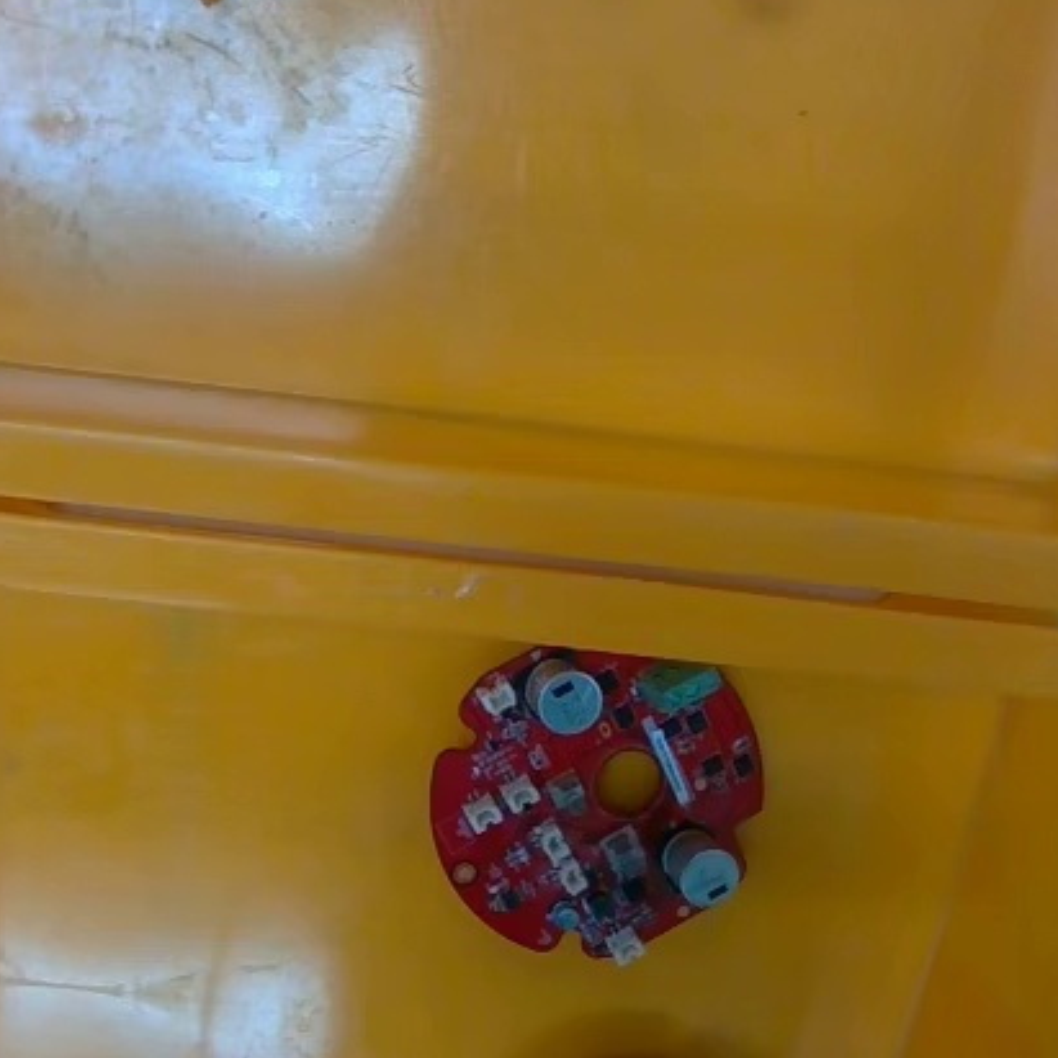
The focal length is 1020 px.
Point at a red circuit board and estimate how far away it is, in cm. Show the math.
Location: (510, 825)
Opposite edges: (434, 784), (741, 823)
Span in the image = sqrt((741 - 434)^2 + (823 - 784)^2) = 309 px
Physical span ≈ 8.6 cm
Distance from the camera = focal length * physical span / span in the image = 1020 * 8.6 / 309 = 28.4 cm
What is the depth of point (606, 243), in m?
0.237
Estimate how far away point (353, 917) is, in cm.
28.8
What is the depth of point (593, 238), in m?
0.237
